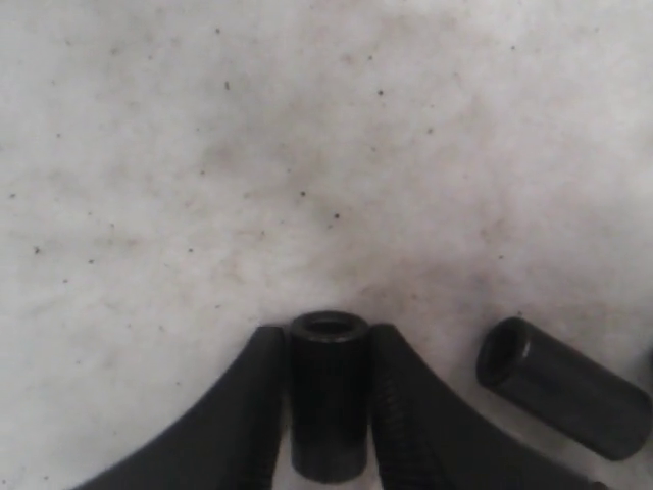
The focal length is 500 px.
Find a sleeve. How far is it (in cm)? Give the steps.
Location: (329, 403)
Endpoints: (289, 398), (369, 395)
Span in pixels = sqrt((369 - 289)^2 + (398 - 395)^2) = 80 px
Physical span ≈ 1.8 cm
Distance = focal length * physical span / span in pixels = 500 * 1.8 / 80 = 11.2 cm
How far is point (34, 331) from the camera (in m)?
0.12
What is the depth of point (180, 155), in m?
0.11
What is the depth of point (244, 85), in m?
0.11
